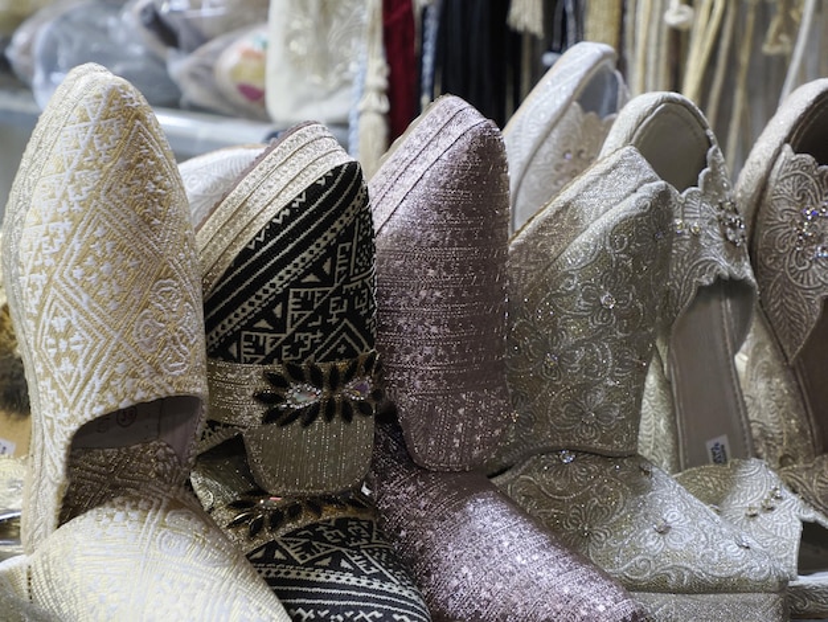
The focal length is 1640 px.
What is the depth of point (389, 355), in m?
0.63
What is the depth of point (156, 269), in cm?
56.2
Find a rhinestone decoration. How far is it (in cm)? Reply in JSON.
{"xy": [286, 510], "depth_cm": 61.1}
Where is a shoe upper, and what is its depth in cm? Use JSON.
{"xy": [443, 285], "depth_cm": 62.3}
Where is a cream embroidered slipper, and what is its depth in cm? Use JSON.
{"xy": [561, 126], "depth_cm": 85.4}
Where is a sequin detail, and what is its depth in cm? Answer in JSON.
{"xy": [322, 391], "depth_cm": 60.5}
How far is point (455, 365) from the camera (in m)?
0.63
